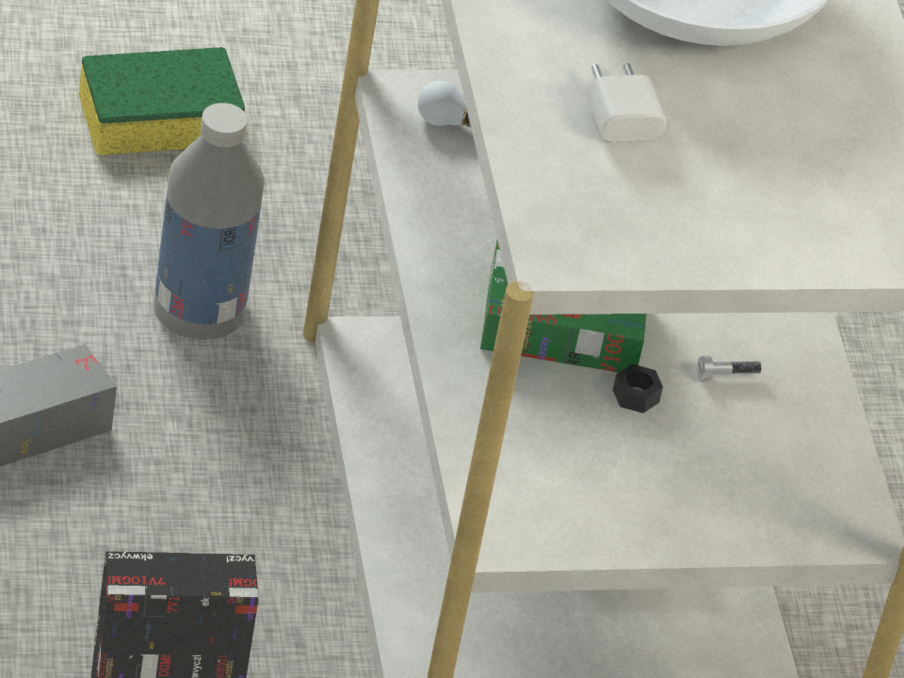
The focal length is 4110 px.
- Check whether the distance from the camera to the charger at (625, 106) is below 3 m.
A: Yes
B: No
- A
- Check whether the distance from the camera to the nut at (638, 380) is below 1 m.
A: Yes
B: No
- B
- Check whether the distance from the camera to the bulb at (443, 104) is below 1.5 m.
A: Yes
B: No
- B
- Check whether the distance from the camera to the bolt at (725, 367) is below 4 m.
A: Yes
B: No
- A
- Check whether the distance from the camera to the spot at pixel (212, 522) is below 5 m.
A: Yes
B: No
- A
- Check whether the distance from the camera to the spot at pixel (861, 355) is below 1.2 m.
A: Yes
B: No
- B
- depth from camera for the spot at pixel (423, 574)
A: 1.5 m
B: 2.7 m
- B
